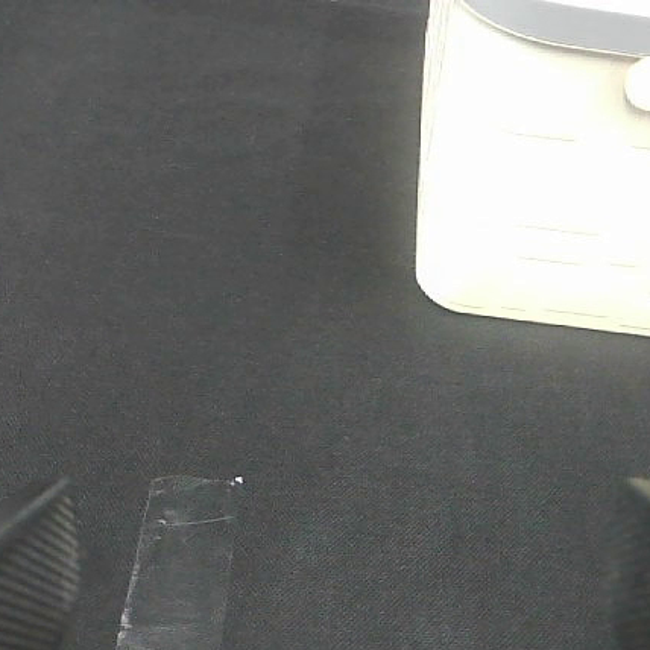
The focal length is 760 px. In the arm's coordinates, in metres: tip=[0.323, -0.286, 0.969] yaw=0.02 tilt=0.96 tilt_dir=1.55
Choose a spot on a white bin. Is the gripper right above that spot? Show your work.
White bin: at (617, 199)
Where the gripper would land: below the picture
Error right in the picture ~ 0.149 m
Error up in the picture ~ 0.226 m
Picture right, in the arm's axes = (cos(yaw), sin(yaw)) = (cos(0.02), sin(0.02)) = (1.000, 0.020)
Picture up, in the arm's axes = (-sin(yaw), cos(yaw)) = (-0.020, 1.000)
Move = error right * picture right + error up * picture up = 0.149 * (1.000, 0.020) + 0.226 * (-0.020, 1.000) = (0.144, 0.229) m
Goal = tip + move = (0.323, -0.286) + (0.144, 0.229) = (0.467, -0.057) m
Distance to move = sqrt(0.144**2 + 0.229**2) = 0.271 m
Lined up (within 0.02 m)? 0.271 >= 0.02, so no
